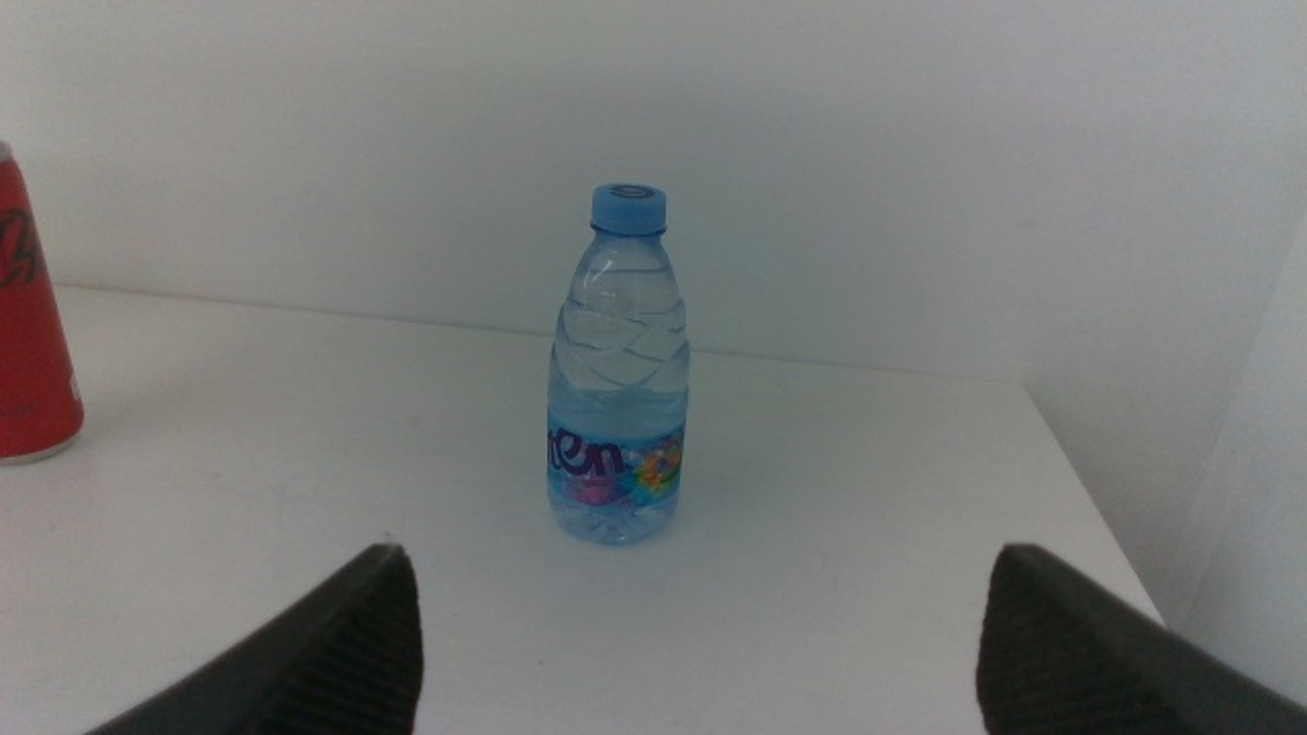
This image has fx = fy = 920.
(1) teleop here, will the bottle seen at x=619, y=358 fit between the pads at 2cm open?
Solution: Nope.
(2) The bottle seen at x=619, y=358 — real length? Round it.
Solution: 17cm.
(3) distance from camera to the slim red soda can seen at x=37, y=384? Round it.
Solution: 46cm.
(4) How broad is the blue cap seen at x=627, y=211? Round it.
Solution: 3cm.
